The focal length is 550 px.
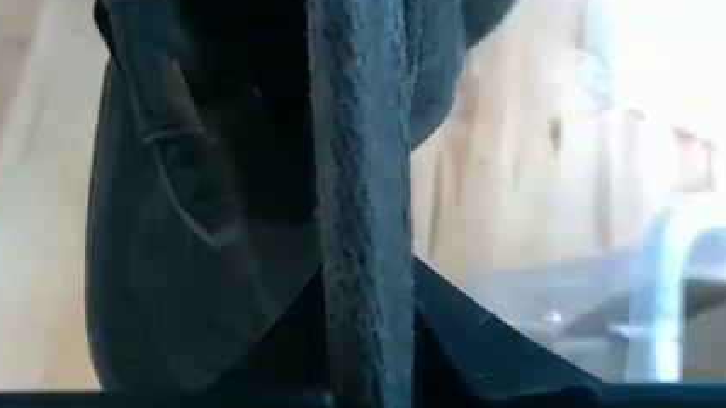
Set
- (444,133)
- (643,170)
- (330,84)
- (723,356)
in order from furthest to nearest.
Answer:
(643,170) → (444,133) → (723,356) → (330,84)

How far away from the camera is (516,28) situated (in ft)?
1.22

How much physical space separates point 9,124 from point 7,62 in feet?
0.10

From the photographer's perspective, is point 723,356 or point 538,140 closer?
point 723,356

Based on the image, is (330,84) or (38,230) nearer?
(330,84)

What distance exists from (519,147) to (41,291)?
0.28 meters

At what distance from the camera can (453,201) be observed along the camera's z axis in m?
0.33

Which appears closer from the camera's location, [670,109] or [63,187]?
[63,187]

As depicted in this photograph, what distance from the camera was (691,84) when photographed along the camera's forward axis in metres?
0.43

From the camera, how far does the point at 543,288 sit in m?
0.33

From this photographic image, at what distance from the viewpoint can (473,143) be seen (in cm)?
34.2

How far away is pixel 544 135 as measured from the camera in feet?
1.20

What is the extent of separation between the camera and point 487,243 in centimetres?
33.4

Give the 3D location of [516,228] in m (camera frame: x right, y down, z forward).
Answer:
(0.093, 0.015, 0.345)

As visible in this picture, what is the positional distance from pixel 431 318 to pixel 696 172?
419 mm

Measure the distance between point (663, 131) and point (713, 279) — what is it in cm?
21.1

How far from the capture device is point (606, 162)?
0.38 metres

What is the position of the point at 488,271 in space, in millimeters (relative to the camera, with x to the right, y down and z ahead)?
(73, 39, 331)

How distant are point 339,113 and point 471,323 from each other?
0.03m

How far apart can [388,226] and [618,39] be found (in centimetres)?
40.4

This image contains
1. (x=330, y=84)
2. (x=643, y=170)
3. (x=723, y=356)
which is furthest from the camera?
(x=643, y=170)

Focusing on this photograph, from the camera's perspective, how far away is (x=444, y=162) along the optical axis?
0.33 metres

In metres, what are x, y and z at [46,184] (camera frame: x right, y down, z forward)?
(-0.143, -0.009, 0.240)
